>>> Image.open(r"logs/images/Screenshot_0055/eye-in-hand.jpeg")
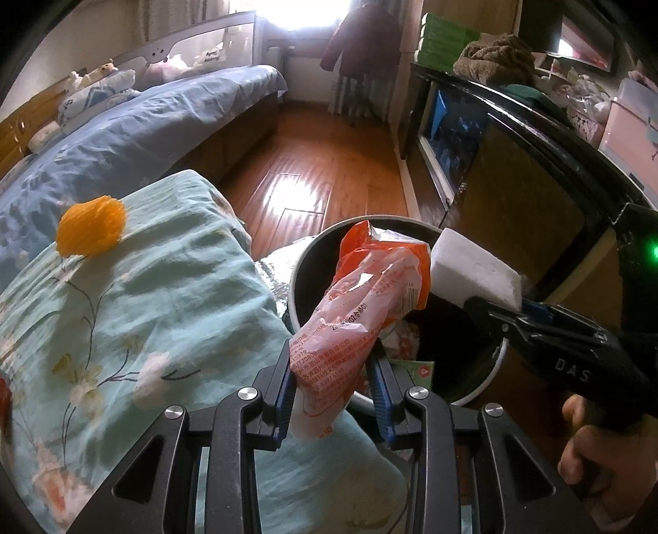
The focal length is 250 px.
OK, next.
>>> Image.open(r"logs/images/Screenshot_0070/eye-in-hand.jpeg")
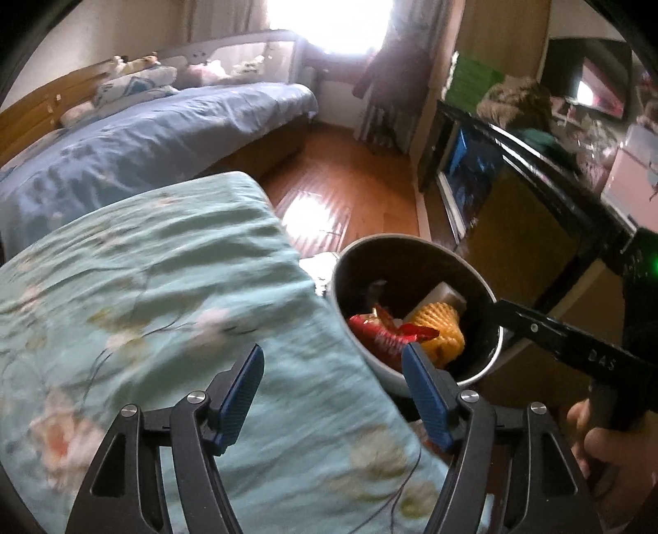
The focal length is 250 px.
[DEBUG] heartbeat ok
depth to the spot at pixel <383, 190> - 57.3 inches.
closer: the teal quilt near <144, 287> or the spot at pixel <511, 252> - The teal quilt near <144, 287>.
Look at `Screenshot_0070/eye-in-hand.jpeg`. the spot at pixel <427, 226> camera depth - 41.4 inches.
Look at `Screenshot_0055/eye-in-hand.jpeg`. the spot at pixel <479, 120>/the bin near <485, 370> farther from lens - The spot at pixel <479, 120>.
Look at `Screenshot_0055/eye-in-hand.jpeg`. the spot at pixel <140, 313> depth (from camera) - 5.9 inches.
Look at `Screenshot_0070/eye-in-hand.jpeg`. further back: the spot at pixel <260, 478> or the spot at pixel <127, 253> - The spot at pixel <127, 253>.
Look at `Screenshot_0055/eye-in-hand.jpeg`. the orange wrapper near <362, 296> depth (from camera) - 4.3 inches.
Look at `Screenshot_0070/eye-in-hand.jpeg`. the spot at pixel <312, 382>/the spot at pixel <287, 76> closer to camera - The spot at pixel <312, 382>.
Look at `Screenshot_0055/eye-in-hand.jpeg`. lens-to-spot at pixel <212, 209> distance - 8.9 inches.
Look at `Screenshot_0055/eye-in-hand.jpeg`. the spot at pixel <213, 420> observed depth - 2.6 inches.
